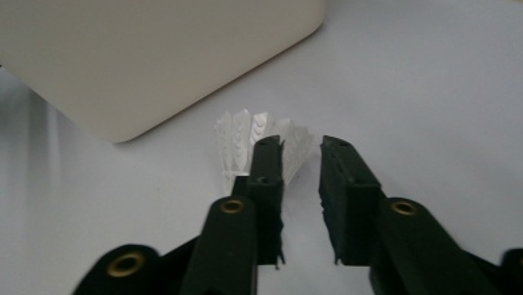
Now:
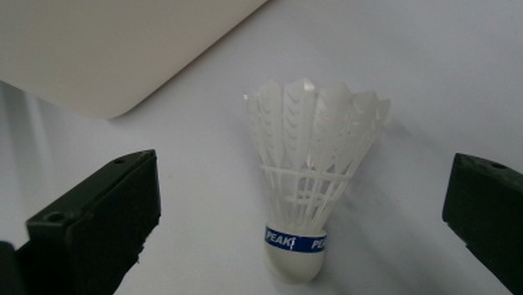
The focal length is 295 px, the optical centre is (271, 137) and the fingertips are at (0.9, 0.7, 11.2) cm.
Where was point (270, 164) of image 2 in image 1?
[225, 168]
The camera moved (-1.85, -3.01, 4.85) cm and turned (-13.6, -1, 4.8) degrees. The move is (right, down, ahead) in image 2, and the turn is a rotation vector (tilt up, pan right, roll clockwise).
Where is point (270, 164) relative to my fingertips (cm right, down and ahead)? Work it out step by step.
In image 1: (225, 168)
Lens distortion: small
Corrected for the turn = (225, 168) rotated by (13.6, 1, -4.8) degrees = (230, 101)
Shift in y = 101 - 164 = -63 px
Pixels from centre = 101 - 137 = -36 px
Depth = (focal length × move down - pixels from centre × move ahead) / shift = (295 × (-3.01) - (-36) × 4.85) / (-63) = (-887.95 - (-174.6)) / (-63) = -713.35 / (-63) = 11.3 cm
Right of the camera = (x - centre x) × depth / focal length = (270 - 271) × 11.3 / 295 = 0.0 cm
Down from the camera = (y - centre y) × depth / focal length = (164 - 137) × 11.3 / 295 = 1.0 cm
Offset = (right, down, depth) - fingertips = (0.0, 1.0, 11.3) - (0.9, 0.7, 11.2) = (-0.9, 0.3, 0.1) cm
Between the fingers? yes
